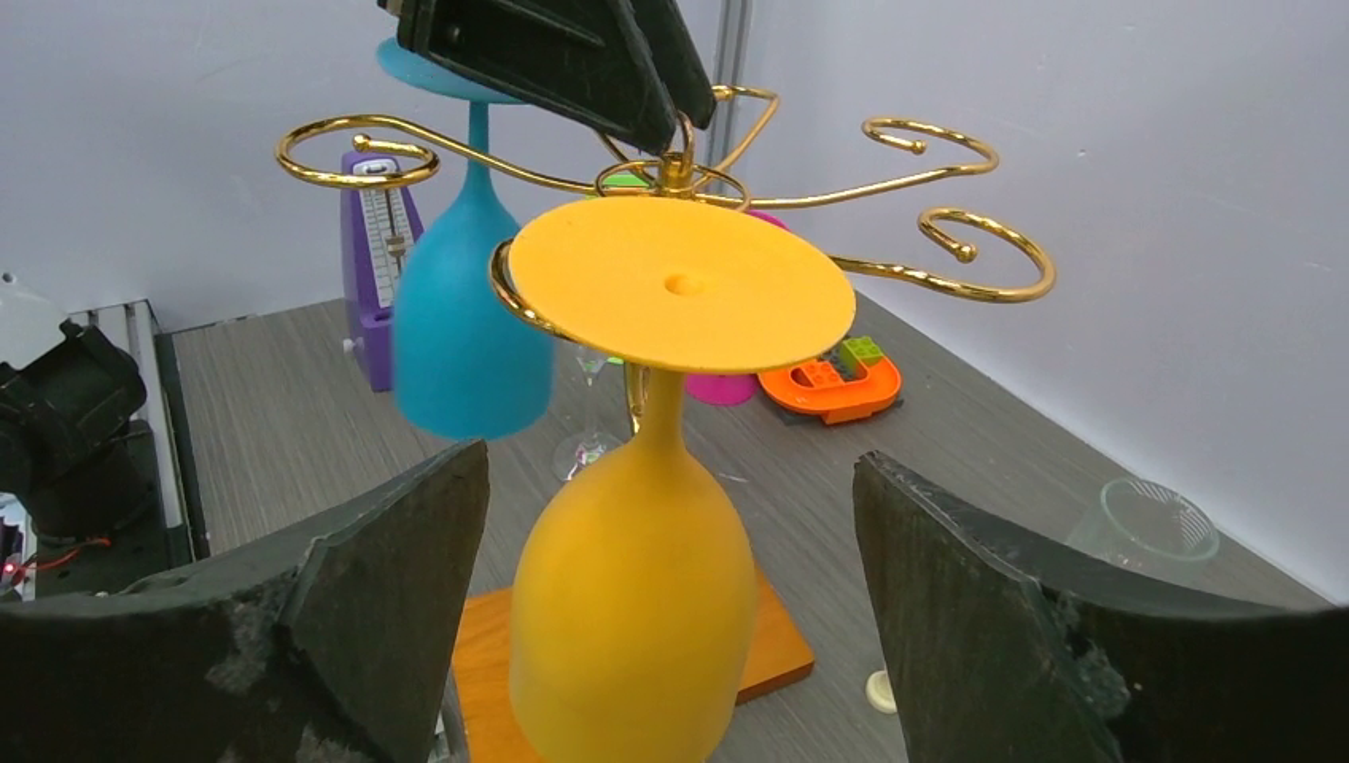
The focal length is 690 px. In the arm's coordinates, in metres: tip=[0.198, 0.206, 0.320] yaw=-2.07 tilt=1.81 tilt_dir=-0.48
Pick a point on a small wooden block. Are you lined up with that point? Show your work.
Small wooden block: pixel (780, 663)
Where the gripper would land, going straight down: (664, 461)
Offset right in the image ≈ 0.092 m
Offset up in the image ≈ 0.131 m (measured in the arm's xy plane; from this camera angle, the point appears below the landing spot)
Image right, in the arm's axes = (cos(yaw), sin(yaw)) = (cos(-2.07), sin(-2.07)) = (-0.479, -0.878)
Image up, in the arm's axes = (-sin(yaw), cos(yaw)) = (0.878, -0.479)
Move = offset right · image right + offset up · image up = 0.092 · (-0.479, -0.878) + 0.131 · (0.878, -0.479) = (0.071, -0.144) m
Goal = tip + move = (0.198, 0.206) + (0.071, -0.144) = (0.269, 0.062) m
Length of the move = √(0.071² + (-0.144)²) = 0.161 m
Lined up (within 0.02 m)? 0.161 ≥ 0.02, so no
